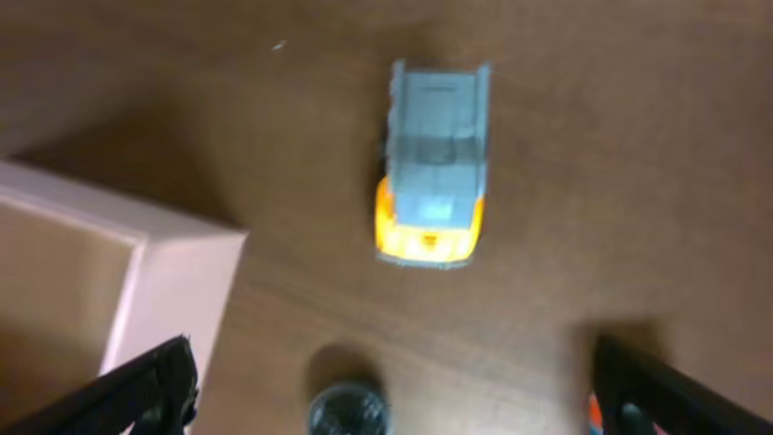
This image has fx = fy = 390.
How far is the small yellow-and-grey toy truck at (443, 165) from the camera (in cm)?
18.5
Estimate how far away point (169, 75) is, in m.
0.268
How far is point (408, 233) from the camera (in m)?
0.211
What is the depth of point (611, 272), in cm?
25.0
